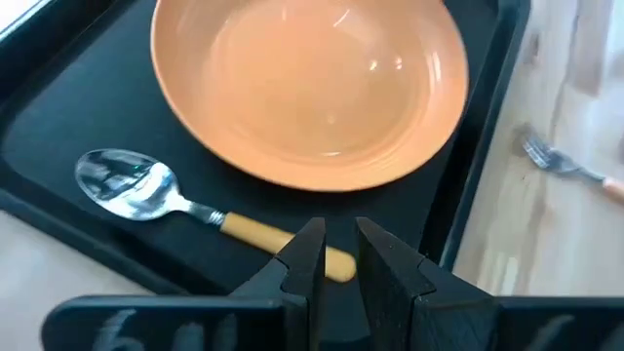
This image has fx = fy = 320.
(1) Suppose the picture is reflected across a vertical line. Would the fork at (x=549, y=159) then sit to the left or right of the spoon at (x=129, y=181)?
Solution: left
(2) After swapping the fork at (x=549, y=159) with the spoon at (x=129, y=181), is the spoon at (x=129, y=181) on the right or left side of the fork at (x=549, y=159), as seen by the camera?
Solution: right
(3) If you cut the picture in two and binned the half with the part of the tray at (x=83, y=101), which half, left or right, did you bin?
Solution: left
